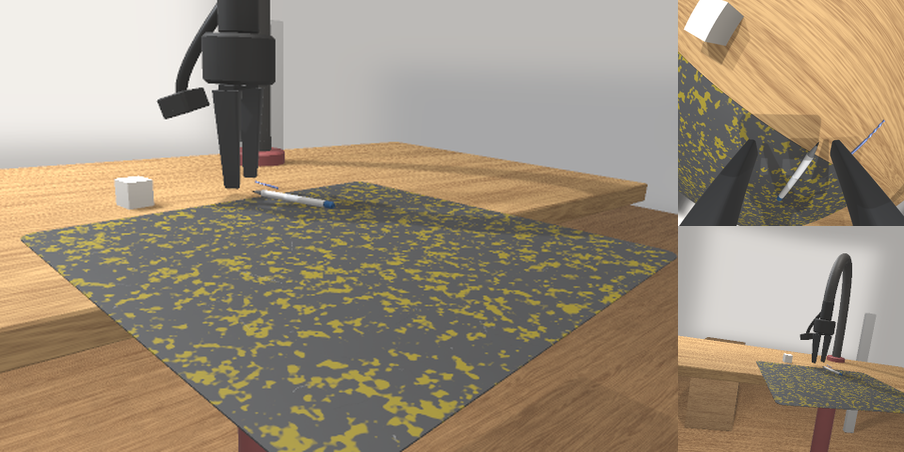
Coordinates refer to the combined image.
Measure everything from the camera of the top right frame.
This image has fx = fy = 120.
Q: Q: how far are the fingertips from the drill bit (inches)? No need to be exact.
A: 3
Q: I want to know the distance between the gripper fingertips and the pen. (Unit: inches) No need to be exact.
A: 2
